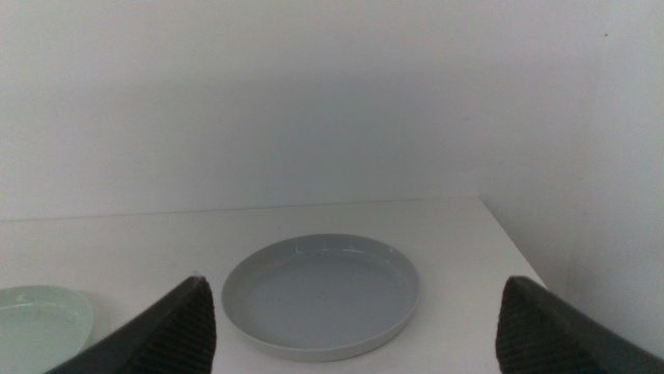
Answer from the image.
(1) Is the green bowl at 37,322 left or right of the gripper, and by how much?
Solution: My estimate is 28.2 centimeters to the left.
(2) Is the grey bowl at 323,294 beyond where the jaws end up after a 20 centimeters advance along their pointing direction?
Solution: yes
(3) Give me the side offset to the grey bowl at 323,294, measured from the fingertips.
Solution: Just about 1.7 centimeters to the left.
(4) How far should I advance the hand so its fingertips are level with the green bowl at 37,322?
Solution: Around 26.6 centimeters forward.
